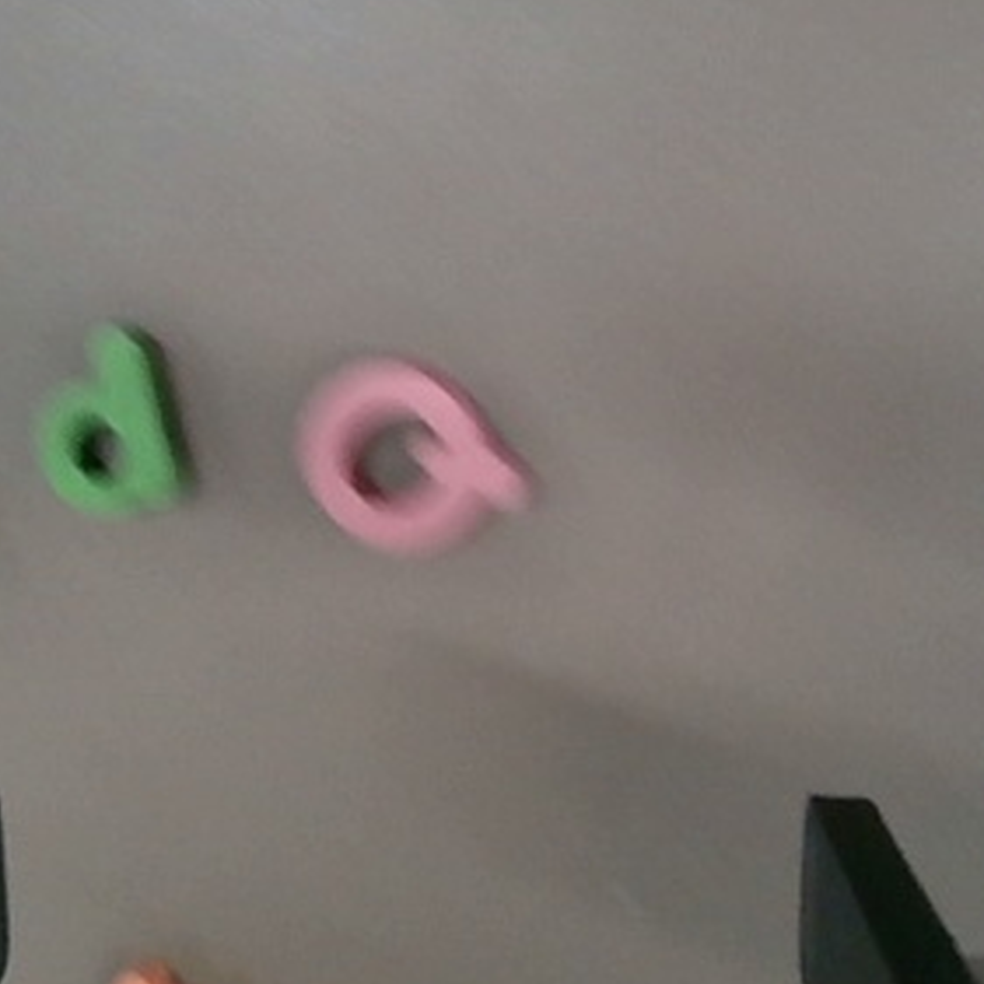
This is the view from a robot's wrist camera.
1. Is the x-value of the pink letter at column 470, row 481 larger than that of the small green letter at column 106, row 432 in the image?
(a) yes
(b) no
(a)
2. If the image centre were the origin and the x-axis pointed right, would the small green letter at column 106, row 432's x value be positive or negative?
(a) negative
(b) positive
(a)
